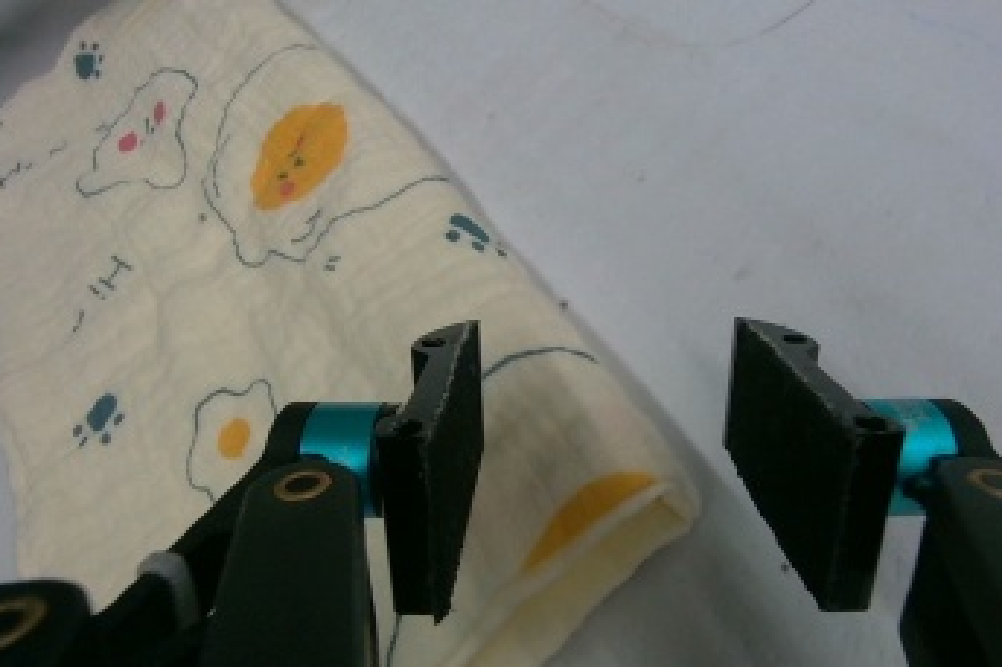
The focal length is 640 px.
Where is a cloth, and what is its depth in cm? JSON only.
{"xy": [217, 234], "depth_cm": 18.9}
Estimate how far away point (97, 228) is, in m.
0.214
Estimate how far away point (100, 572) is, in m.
0.152
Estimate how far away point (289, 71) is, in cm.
18.4
